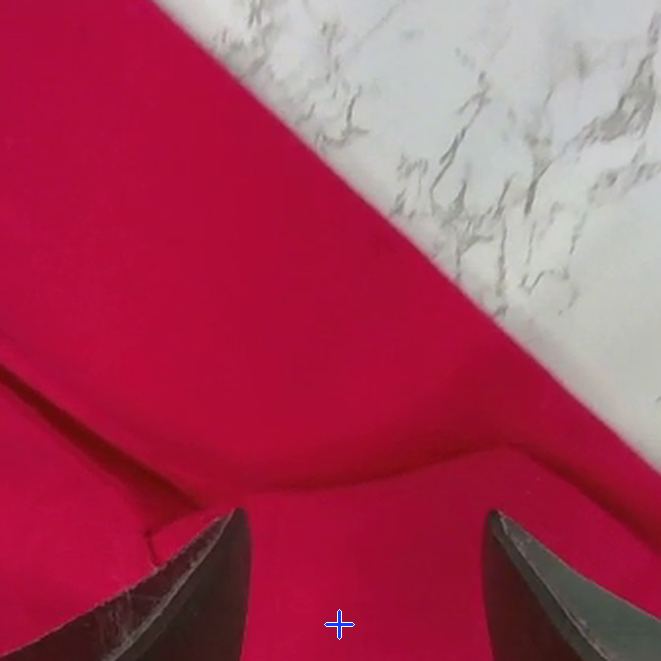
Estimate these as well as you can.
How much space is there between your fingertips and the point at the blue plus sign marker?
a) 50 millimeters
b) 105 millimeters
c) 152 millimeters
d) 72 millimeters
b
